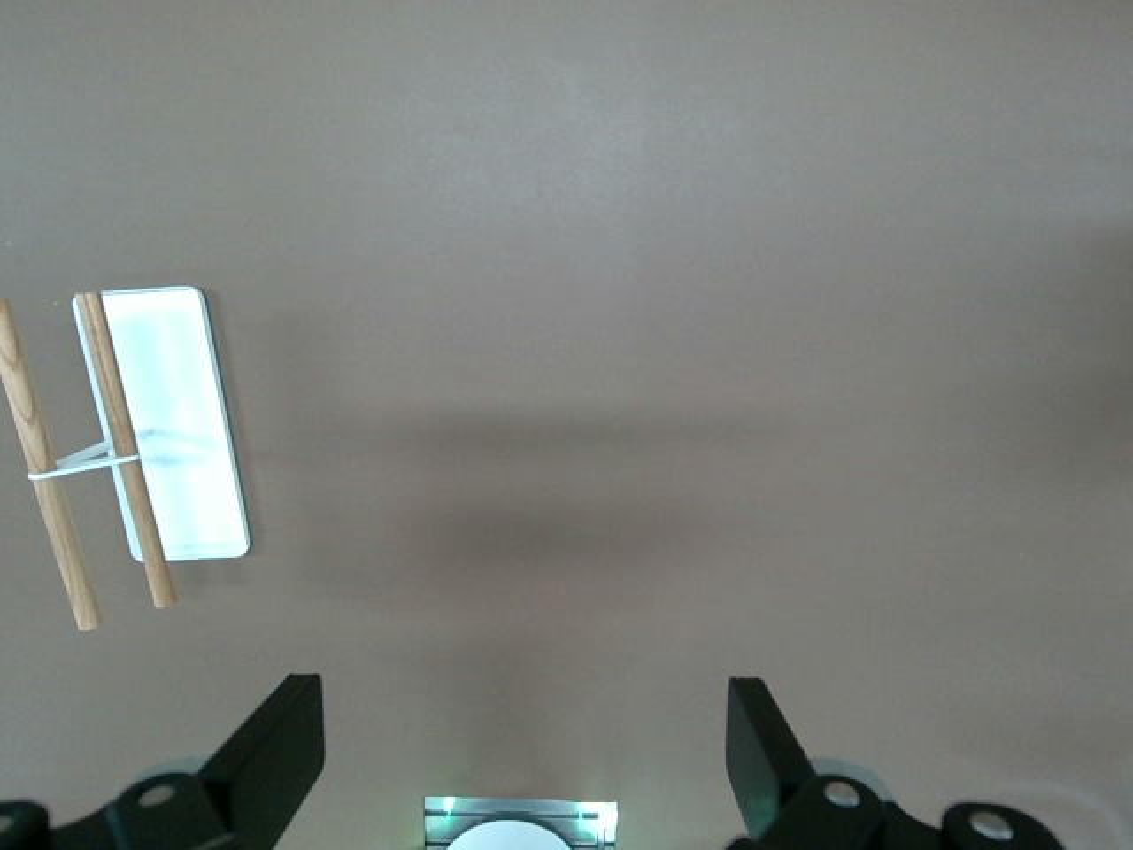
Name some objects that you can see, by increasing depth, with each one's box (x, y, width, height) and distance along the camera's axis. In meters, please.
- wooden dowel tongs: [0, 292, 175, 338]; 0.452 m
- white rectangular tray: [74, 287, 176, 274]; 0.582 m

